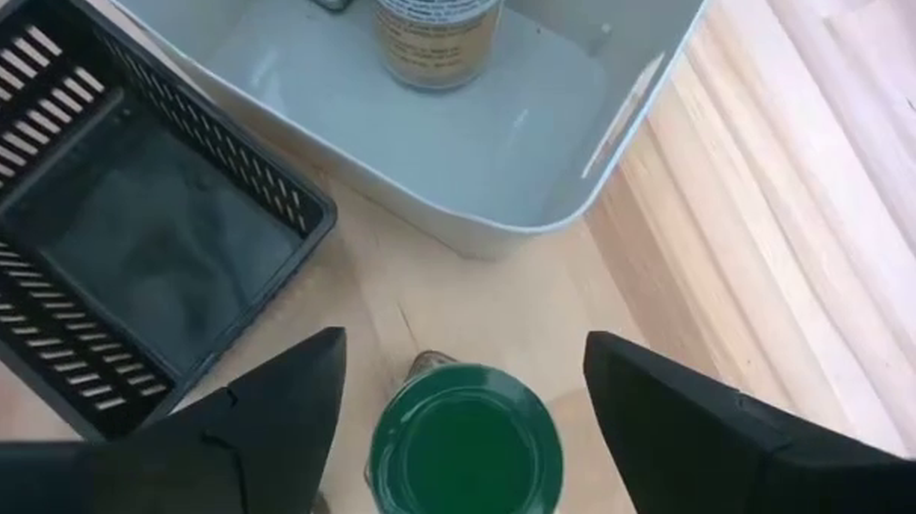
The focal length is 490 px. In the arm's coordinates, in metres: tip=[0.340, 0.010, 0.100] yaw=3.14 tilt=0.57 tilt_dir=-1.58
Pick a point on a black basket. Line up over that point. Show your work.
Black basket: pixel (115, 247)
Where the gripper would land: (452, 357)
Error right in the image ≈ -0.155 m
Error up in the image ≈ 0.050 m
Image right, in the arm's axes = (cos(yaw), sin(yaw)) = (cos(3.14), sin(3.14)) = (-1.000, 0.002)
Image up, in the arm's axes = (-sin(yaw), cos(yaw)) = (-0.002, -1.000)
Move = error right × image right + error up × image up = -0.155 × (-1.000, 0.002) + 0.050 × (-0.002, -1.000) = (0.155, -0.050) m
New position = tip + move = (0.340, 0.010) + (0.155, -0.050) = (0.495, -0.040) m
Distance to move = √(0.155² + (-0.050)²) = 0.163 m
Lined up to begin with (within 0.02 m)? 0.163 ≥ 0.02, so no
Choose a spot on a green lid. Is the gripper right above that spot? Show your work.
Green lid: pixel (463, 451)
Where the gripper would land: (452, 357)
Error right in the image ≈ -0.003 m
Error up in the image ≈ -0.023 m
Image right, in the arm's axes = (cos(yaw), sin(yaw)) = (cos(3.14), sin(3.14)) = (-1.000, 0.002)
Image up, in the arm's axes = (-sin(yaw), cos(yaw)) = (-0.002, -1.000)
Move = error right × image right + error up × image up = -0.003 × (-1.000, 0.002) + (-0.023) × (-0.002, -1.000) = (0.003, 0.023) m
New position = tip + move = (0.340, 0.010) + (0.003, 0.023) = (0.343, 0.033) m
Distance to move = √(0.003² + 0.023²) = 0.023 m
Lined up (within 0.02 m)? 0.023 ≥ 0.02, so no
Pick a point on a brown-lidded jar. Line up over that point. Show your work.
Brown-lidded jar: pixel (433, 24)
Where the gripper would land: (452, 357)
Error right in the image ≈ -0.009 m
Error up in the image ≈ 0.127 m
Image right, in the arm's axes = (cos(yaw), sin(yaw)) = (cos(3.14), sin(3.14)) = (-1.000, 0.002)
Image up, in the arm's axes = (-sin(yaw), cos(yaw)) = (-0.002, -1.000)
Move = error right × image right + error up × image up = -0.009 × (-1.000, 0.002) + 0.127 × (-0.002, -1.000) = (0.009, -0.127) m
New position = tip + move = (0.340, 0.010) + (0.009, -0.127) = (0.349, -0.117) m
Distance to move = √(0.009² + (-0.127)²) = 0.127 m
Lined up to begin with (within 0.02 m)? 0.127 ≥ 0.02, so no
